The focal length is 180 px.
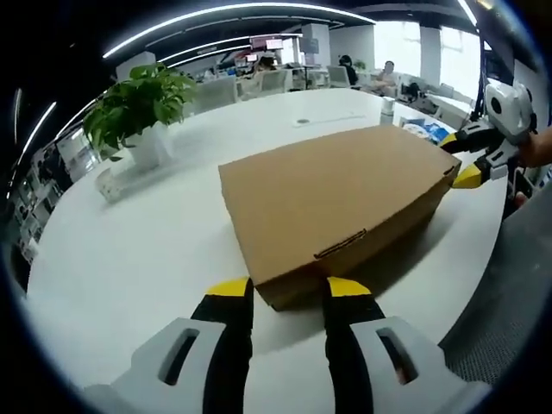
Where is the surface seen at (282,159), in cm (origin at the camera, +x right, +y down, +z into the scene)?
(-0.1, -4.1, 18.5)

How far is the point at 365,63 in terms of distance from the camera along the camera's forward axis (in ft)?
12.355

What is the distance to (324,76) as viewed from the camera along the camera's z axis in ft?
11.647

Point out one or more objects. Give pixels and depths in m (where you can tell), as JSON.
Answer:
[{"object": "white round table", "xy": [129, 259]}, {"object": "potted plant", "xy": [138, 104]}, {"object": "closed brown cardboard shoe box", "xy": [336, 194], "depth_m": 0.141}, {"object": "grey mesh chair", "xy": [517, 285]}]

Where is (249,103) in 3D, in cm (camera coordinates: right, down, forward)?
(-18.0, -51.2, 86.0)

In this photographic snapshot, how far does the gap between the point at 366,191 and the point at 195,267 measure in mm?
217

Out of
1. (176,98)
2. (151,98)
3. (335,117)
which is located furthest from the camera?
(335,117)

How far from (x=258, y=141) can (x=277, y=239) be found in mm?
393

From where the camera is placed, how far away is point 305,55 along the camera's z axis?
2.928 metres

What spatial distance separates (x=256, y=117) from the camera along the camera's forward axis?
62.9cm

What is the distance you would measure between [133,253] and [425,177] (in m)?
0.428

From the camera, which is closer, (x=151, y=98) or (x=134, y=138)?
(x=151, y=98)

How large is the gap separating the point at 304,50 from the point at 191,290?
4012 millimetres

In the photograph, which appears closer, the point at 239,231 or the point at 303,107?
the point at 239,231

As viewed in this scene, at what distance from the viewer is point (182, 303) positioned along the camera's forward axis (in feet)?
0.554

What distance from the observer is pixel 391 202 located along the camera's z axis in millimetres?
129

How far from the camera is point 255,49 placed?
2463 mm

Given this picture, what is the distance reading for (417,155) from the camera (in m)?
0.177
